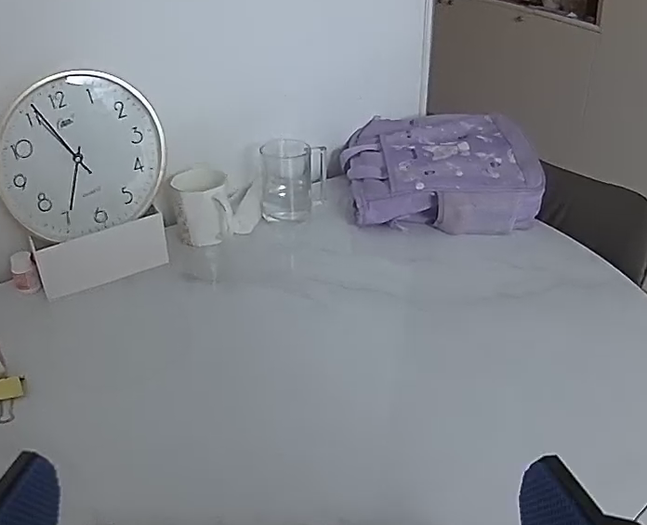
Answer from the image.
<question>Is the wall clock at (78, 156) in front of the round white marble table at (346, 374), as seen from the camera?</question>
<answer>nope</answer>
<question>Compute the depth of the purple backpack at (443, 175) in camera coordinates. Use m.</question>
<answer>0.925</answer>
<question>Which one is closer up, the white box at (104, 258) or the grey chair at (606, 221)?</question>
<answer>white box</answer>
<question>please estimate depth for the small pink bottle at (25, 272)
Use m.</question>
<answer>0.748</answer>
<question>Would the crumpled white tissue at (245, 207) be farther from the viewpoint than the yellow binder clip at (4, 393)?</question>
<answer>yep</answer>
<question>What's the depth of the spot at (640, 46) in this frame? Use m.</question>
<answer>1.766</answer>
